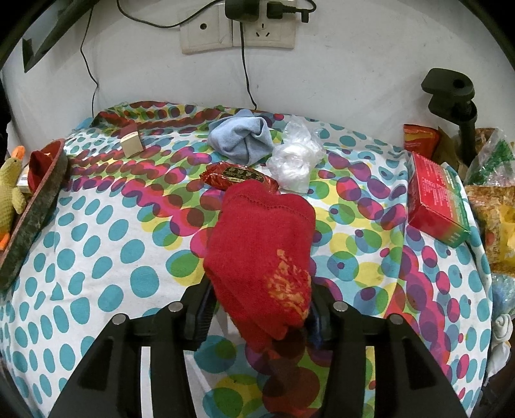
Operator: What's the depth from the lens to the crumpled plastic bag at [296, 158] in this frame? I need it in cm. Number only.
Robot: 16.2
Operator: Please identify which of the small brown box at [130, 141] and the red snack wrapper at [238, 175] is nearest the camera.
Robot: red snack wrapper
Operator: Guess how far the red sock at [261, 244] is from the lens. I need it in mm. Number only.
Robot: 91
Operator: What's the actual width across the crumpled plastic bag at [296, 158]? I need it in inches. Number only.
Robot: 1.6
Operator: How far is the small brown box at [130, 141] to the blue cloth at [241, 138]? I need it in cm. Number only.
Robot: 16.4
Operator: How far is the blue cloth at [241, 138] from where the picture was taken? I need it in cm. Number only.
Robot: 17.8
